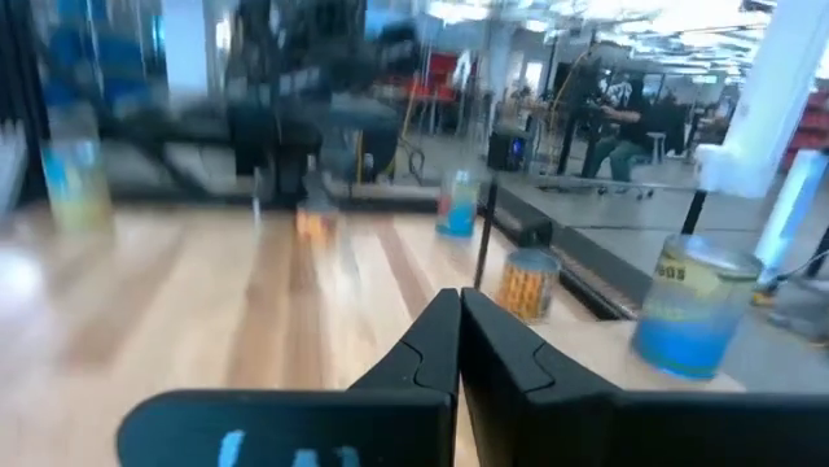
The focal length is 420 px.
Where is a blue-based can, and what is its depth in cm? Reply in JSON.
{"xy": [697, 299], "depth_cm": 30.7}
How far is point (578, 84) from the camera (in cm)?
390.5
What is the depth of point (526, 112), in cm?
402.5
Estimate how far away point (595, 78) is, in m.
3.872
